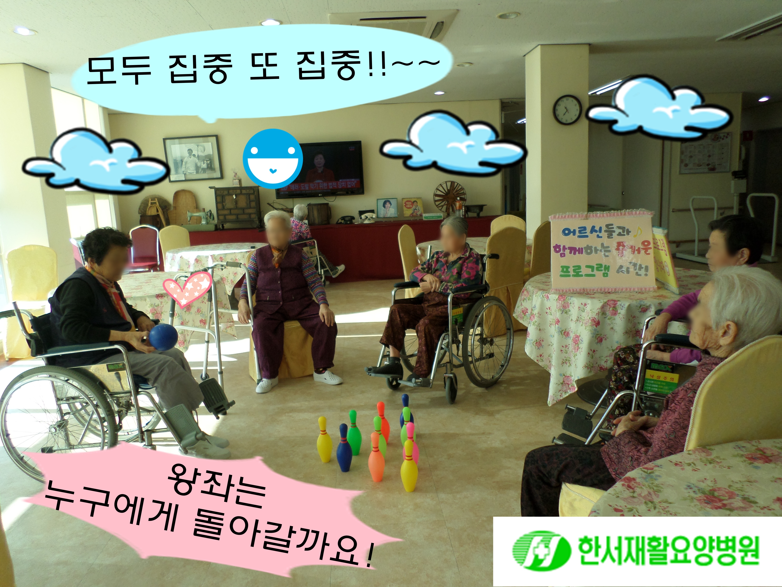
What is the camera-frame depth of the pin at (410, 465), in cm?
241.7
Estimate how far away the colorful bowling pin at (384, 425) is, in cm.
287.9
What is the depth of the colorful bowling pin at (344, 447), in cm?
263.2
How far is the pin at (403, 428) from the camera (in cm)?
279.2
